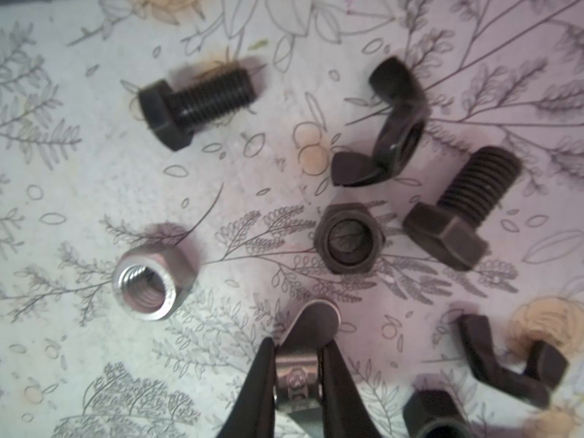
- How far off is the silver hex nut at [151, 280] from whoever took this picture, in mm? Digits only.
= 95
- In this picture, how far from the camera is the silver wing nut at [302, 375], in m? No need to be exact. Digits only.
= 0.08
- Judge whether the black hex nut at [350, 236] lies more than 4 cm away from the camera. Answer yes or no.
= yes
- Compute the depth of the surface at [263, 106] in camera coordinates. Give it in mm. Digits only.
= 84
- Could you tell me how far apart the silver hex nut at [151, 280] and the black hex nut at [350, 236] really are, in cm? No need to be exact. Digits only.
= 8
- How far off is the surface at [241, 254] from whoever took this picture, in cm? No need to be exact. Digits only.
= 10
